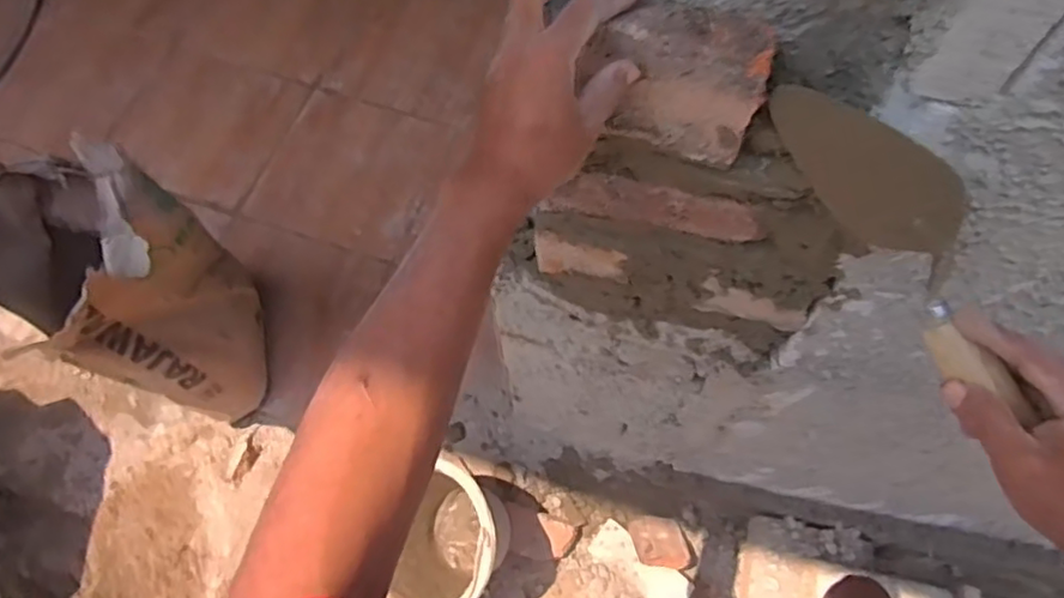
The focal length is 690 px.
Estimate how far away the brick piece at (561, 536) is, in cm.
134.5
